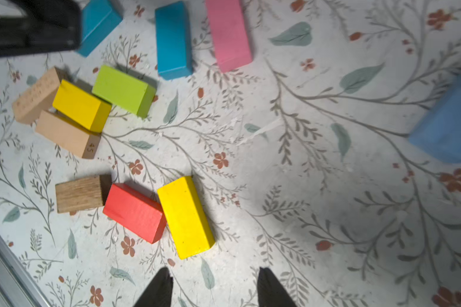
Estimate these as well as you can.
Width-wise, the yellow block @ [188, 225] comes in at 1.3 inches.
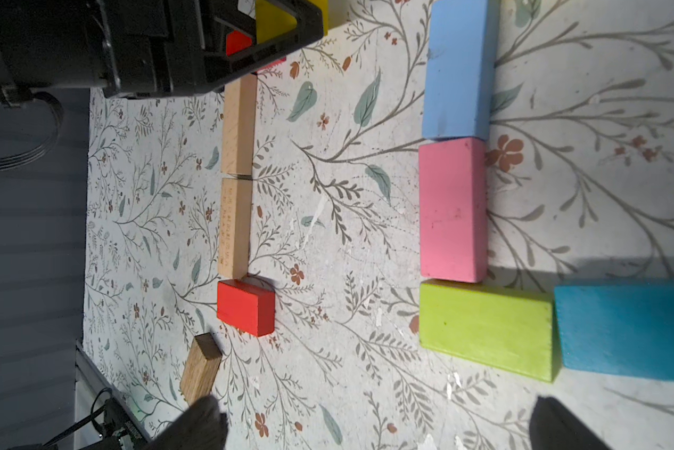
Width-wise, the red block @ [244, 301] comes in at 1.4 inches.
